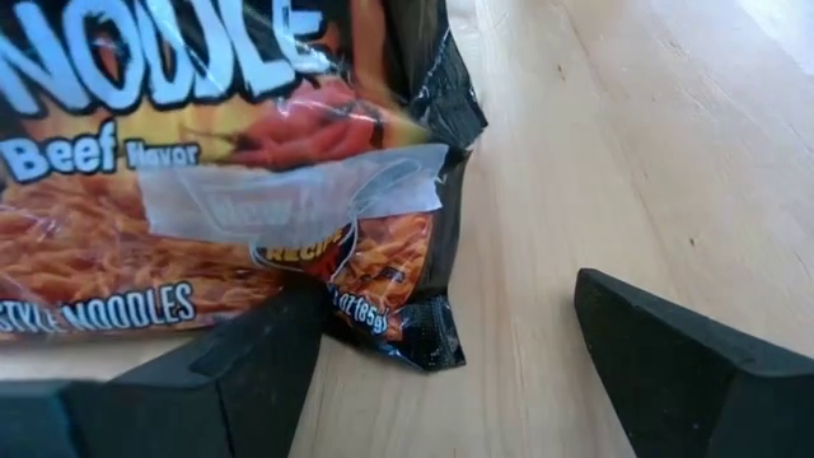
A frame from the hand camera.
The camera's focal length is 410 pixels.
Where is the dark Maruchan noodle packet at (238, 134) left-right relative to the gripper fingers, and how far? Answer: Left by 40 mm
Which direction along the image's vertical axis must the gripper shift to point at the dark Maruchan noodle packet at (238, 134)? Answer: Up
